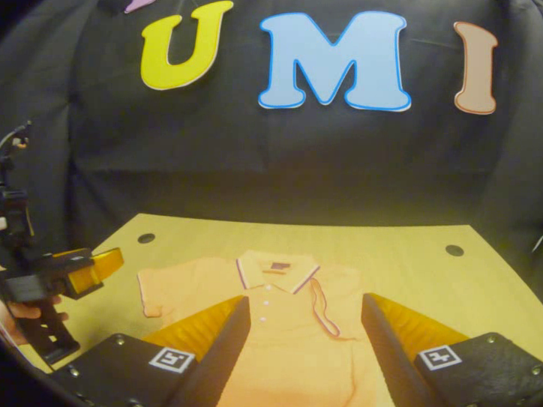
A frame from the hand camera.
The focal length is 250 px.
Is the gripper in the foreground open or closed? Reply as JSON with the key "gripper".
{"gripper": "open"}
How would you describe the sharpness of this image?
Slightly soft and hazy
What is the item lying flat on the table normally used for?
It is worn as clothing on the upper body.
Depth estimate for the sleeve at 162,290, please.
16.6 inches
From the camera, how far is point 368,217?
24.3 inches
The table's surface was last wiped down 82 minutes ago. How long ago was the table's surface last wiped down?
The table's surface was last wiped down 82 minutes ago.
